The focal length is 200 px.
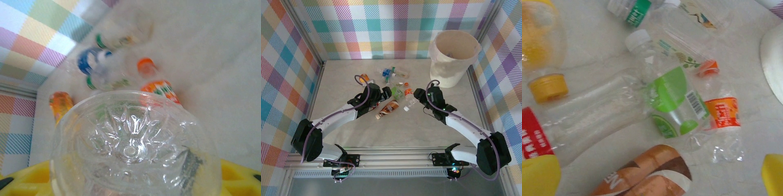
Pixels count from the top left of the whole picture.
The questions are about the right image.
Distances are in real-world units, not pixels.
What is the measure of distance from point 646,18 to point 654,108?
4.64 inches

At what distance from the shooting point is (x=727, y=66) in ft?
1.259

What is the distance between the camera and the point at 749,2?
0.491m

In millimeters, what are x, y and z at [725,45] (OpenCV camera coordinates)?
(146, -104, 396)

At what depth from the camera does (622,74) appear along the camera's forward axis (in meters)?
0.222

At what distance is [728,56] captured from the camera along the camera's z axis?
392 millimetres

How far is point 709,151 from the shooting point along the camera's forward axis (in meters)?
0.280

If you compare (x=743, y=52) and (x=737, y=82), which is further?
(x=743, y=52)

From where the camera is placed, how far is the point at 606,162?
23.3 cm

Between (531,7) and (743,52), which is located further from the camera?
(743,52)

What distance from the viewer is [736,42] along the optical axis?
1.372 ft

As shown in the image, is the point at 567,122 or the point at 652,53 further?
the point at 652,53

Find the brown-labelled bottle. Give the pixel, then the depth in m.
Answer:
[644, 181], 0.189 m

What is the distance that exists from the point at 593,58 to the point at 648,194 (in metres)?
0.168

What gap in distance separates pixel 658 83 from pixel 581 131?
98 mm

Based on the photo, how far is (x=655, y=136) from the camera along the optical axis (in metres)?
0.271

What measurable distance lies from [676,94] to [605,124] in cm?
8.7

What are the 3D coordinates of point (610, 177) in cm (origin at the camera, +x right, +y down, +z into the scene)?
(-3.9, 7.3, 19.0)
